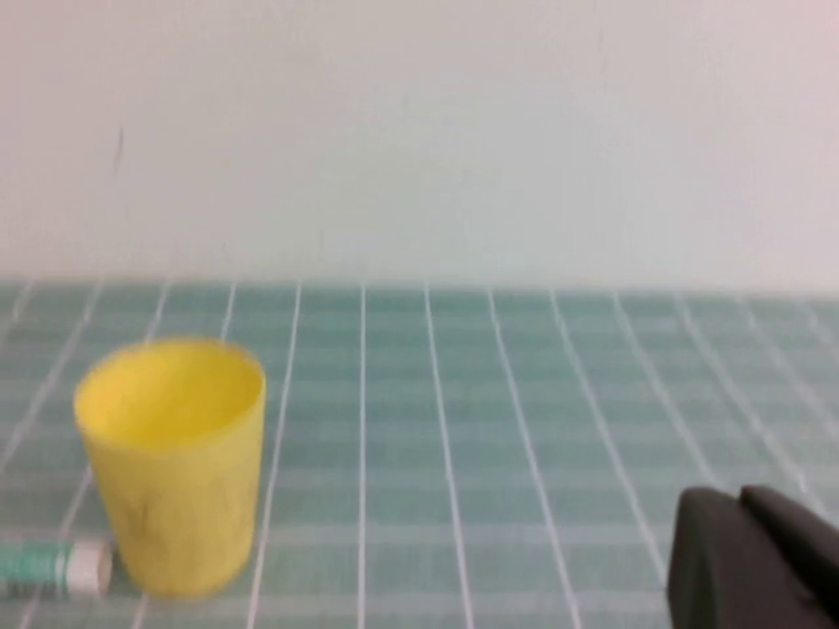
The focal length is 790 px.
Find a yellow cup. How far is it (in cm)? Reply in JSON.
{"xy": [175, 459], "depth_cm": 32.2}
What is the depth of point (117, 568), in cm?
37.8
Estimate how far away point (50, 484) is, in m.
0.425
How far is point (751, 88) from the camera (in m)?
0.572
